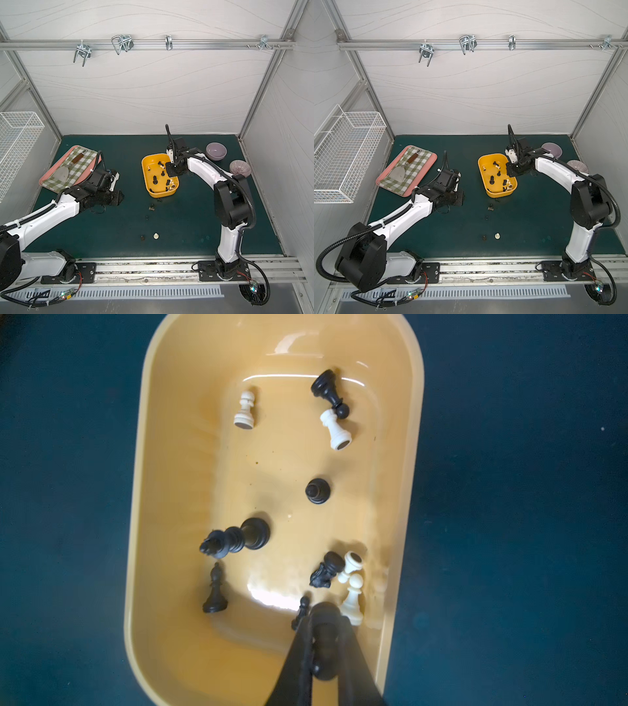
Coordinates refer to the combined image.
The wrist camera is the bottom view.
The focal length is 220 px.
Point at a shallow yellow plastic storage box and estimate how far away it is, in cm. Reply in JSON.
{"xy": [162, 483], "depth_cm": 15.2}
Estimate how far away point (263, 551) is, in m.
0.196
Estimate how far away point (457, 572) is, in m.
0.174
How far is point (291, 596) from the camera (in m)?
0.193
